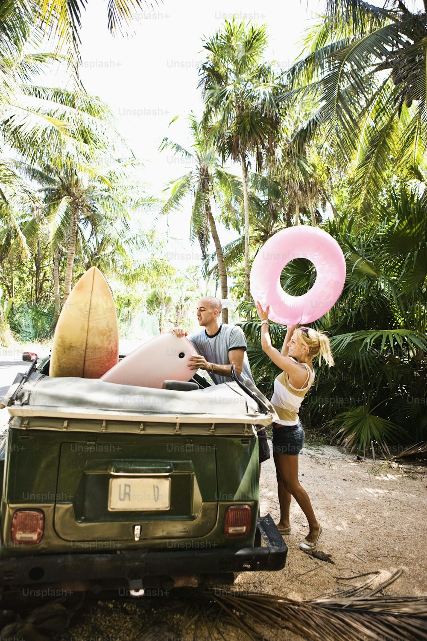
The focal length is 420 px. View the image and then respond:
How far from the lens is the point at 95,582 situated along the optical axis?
2.07 m

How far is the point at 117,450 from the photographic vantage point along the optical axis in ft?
7.14

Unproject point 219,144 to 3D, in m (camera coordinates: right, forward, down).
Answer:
(0.21, 15.78, -6.54)

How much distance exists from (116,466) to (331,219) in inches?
251

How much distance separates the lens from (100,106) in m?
17.9

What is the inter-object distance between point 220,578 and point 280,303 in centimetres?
245

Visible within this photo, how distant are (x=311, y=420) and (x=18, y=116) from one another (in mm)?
12150

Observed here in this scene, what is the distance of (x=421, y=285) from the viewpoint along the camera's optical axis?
588cm

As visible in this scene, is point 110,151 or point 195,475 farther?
point 110,151

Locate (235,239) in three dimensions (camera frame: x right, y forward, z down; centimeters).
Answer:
(132, 2494, -473)

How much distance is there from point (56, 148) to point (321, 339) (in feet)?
42.8

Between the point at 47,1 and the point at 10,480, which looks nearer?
the point at 10,480

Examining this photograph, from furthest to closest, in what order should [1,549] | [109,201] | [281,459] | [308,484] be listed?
[109,201] → [308,484] → [281,459] → [1,549]

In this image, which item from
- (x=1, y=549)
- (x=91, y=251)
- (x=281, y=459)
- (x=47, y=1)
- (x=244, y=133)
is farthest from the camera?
(x=91, y=251)

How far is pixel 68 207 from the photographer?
69.1ft

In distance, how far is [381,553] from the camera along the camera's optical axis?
3523mm

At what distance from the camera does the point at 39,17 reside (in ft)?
24.2

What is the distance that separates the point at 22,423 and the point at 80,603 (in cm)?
111

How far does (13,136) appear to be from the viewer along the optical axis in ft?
45.9

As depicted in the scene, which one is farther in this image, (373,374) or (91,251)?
(91,251)

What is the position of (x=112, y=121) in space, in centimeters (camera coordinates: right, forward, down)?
(-452, 1900, -891)

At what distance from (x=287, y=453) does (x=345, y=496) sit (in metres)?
2.01

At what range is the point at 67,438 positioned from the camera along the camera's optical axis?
6.97 ft
